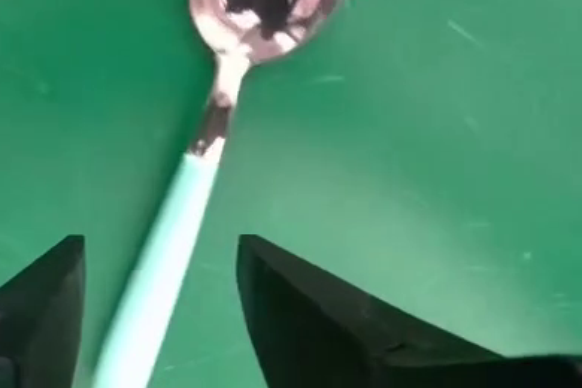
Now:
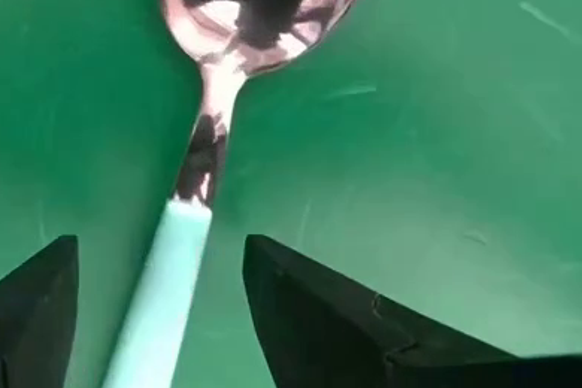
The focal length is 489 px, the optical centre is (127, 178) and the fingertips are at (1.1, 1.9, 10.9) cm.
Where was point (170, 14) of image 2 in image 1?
[196, 12]
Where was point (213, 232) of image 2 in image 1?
[216, 184]
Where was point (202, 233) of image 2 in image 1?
[208, 182]
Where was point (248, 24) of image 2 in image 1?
[254, 23]
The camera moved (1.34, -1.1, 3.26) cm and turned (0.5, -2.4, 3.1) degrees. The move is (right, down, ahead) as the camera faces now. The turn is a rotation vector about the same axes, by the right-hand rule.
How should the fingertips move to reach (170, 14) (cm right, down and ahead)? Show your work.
In image 1: (196, 12)
Lens distortion: small
Without the rotation = (196, 12) rotated by (-0.5, 2.4, -3.1) degrees = (208, 12)
Parallax in x = 208 − 170 = 38 px
Pixels from centre = 208 − 127 = 81 px
Depth = (focal length × move right − pixels from centre × move ahead) / parallax = (489 × 1.34 − 81 × 3.26) / 38 = (655.26 − 264.06) / 38 = 391.2 / 38 = 10.3 cm
Right of the camera = (x − centre x) × depth / focal length = (170 − 127) × 10.3 / 489 = 0.9 cm
Down from the camera = (y − centre y) × depth / focal length = (14 − 178) × 10.3 / 489 = -3.5 cm
From the fingertips = (right, down, depth) − fingertips = (0.9, -3.5, 10.3) − (1.1, 1.9, 10.9) = (-0.2, -5.4, -0.6) cm
Between the fingers? no
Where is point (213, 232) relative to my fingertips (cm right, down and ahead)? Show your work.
In image 1: (216, 184)
Lens distortion: small
Without the rotation = (216, 184) rotated by (-0.5, 2.4, -3.1) degrees = (238, 183)
Parallax in y = 183 − 232 = -49 px
Pixels from centre = 183 − 178 = 5 px
Depth = (focal length × move down − pixels from centre × move ahead) / parallax = (489 × (-1.1) − 5 × 3.26) / (-49) = (-537.9 − 16.3) / (-49) = -554.2 / (-49) = 11.3 cm
Right of the camera = (x − centre x) × depth / focal length = (213 − 127) × 11.3 / 489 = 2.0 cm
Down from the camera = (y − centre y) × depth / focal length = (232 − 178) × 11.3 / 489 = 1.2 cm
From the fingertips = (right, down, depth) − fingertips = (2.0, 1.2, 11.3) − (1.1, 1.9, 10.9) = (0.9, -0.7, 0.4) cm
Between the fingers? maybe
